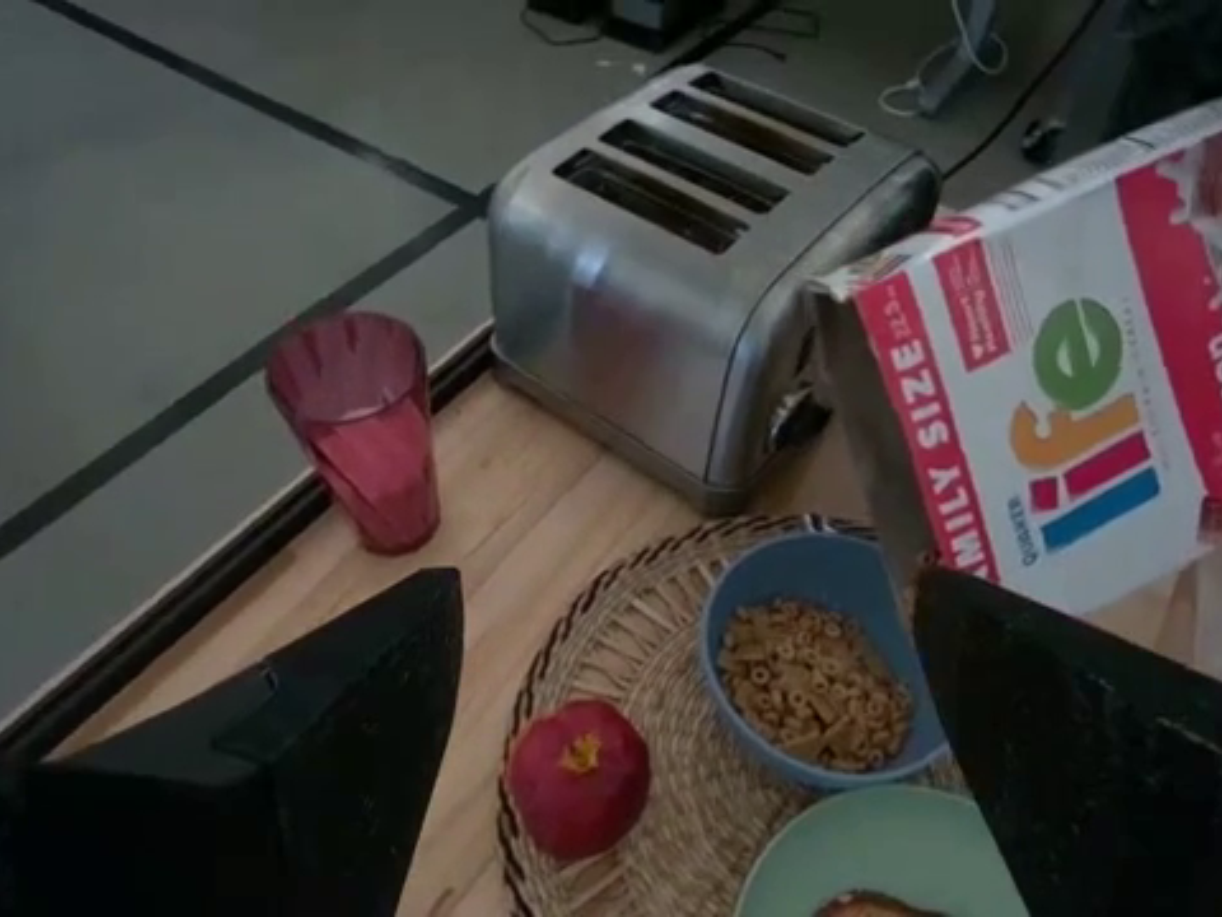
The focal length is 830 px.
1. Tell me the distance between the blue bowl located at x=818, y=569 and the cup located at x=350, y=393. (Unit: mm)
298 millimeters
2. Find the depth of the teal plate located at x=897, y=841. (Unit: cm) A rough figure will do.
44 centimeters
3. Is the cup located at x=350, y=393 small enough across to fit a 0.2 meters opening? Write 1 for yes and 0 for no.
1
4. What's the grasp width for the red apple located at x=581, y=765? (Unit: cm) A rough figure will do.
7 centimeters
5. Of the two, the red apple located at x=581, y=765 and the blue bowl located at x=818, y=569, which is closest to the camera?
the red apple
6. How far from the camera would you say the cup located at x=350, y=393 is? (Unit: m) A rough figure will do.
0.48 meters
